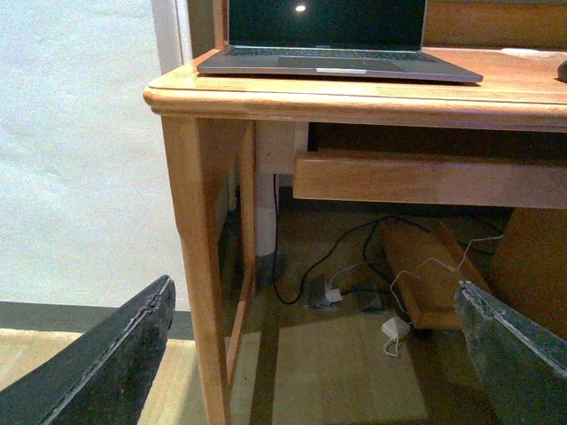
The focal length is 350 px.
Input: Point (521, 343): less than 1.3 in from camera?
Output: no
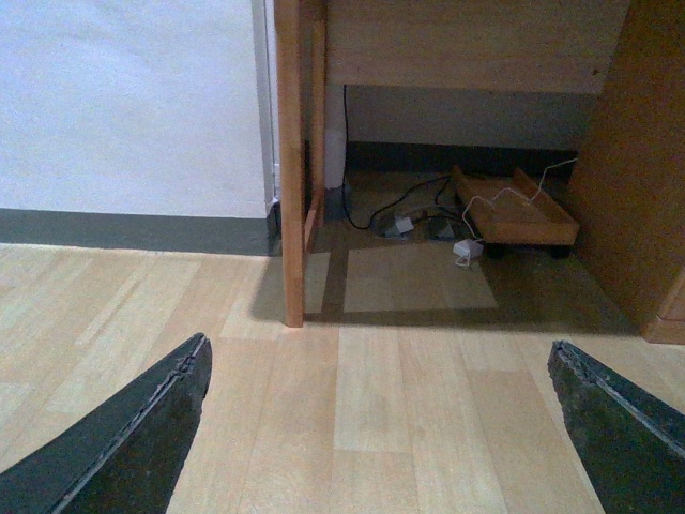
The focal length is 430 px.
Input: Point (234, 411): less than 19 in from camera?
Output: no
